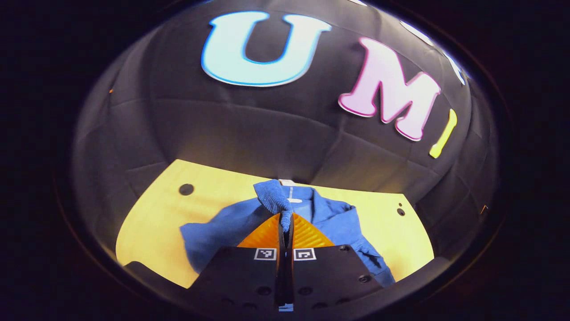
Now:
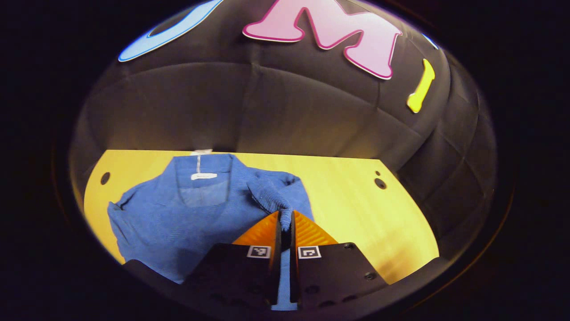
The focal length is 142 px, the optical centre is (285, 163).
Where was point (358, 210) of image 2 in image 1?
[384, 229]
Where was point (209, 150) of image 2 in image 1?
[291, 181]
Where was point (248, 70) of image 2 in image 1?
[336, 133]
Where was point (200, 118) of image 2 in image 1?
[294, 158]
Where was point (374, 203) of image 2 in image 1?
[394, 226]
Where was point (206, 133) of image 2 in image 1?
[291, 168]
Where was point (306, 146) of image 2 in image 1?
[356, 184]
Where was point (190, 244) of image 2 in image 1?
hidden
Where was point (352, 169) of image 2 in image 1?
[383, 201]
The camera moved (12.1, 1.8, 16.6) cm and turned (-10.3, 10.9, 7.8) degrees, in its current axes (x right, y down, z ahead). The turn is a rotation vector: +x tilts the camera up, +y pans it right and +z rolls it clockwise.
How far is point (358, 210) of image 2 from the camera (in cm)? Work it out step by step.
Same point in image 1: (384, 229)
Lens distortion: too large to triangulate
Depth by eye ≈ 27.3 cm
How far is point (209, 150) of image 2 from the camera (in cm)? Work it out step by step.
Same point in image 1: (291, 181)
Lens distortion: too large to triangulate
Depth by eye ≈ 32.0 cm
